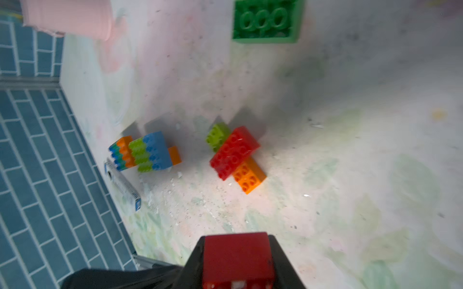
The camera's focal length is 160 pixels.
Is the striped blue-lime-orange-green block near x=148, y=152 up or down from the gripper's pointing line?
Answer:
down
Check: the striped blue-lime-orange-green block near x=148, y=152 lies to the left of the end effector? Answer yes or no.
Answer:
yes
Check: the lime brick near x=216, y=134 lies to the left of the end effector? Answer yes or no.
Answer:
yes
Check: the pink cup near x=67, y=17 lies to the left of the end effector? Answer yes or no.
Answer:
yes
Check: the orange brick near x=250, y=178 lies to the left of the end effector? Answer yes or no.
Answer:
no
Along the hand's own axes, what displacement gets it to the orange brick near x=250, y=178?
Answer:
right by 0.8 in, down by 1.5 in, forward by 4.3 in
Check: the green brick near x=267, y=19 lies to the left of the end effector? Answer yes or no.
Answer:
no
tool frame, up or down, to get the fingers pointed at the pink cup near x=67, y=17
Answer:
up
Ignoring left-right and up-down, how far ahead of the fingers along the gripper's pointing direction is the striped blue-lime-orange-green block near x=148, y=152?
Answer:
about 8.0 in
